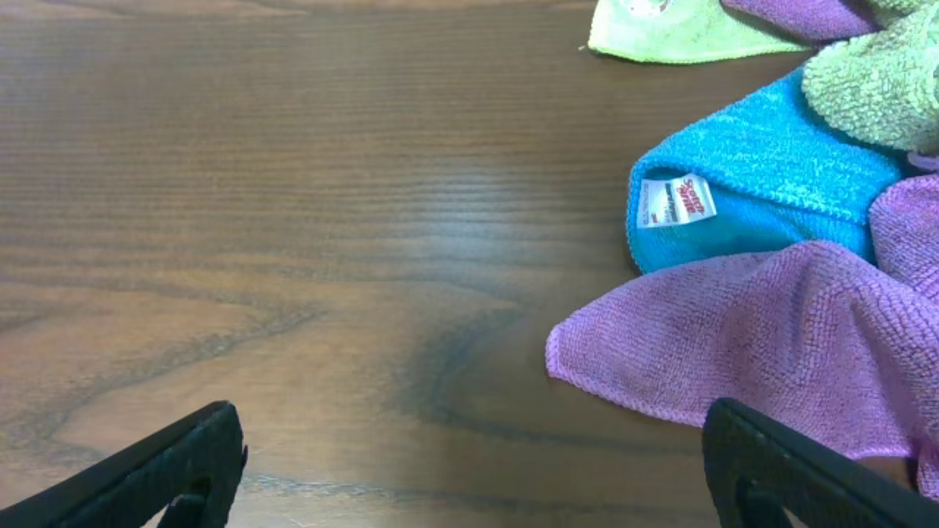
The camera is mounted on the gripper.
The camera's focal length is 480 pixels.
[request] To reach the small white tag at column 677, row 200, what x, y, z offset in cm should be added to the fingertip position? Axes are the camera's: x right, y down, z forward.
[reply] (8.9, -6.1, 10.3)
